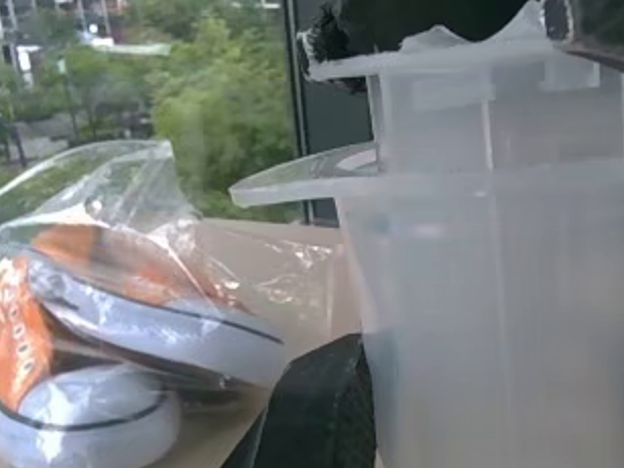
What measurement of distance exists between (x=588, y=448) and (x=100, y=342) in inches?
14.85

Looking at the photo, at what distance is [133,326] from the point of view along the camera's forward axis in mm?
432

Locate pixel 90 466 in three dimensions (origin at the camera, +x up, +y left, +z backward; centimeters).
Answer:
(-11.3, 10.6, -39.8)

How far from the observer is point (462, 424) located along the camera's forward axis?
8.9cm

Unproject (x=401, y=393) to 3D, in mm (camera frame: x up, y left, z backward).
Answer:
(-19, -11, -93)

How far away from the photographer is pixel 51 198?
0.552 metres

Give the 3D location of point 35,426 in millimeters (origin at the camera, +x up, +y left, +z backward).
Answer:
(-96, 136, -414)

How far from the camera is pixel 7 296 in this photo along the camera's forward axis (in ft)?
1.595

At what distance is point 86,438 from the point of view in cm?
39.9

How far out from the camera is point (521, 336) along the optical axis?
8.4 centimetres

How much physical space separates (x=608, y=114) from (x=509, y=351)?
27 millimetres

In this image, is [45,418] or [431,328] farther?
[45,418]

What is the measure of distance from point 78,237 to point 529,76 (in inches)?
17.74

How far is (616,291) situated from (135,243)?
1.374ft

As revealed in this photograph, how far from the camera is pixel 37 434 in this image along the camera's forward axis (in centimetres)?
41.0

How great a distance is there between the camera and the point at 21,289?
0.482 metres

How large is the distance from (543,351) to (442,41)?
36 mm

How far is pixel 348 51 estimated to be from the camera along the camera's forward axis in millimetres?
97

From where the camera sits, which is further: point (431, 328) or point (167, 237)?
point (167, 237)

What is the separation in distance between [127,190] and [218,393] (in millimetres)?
163
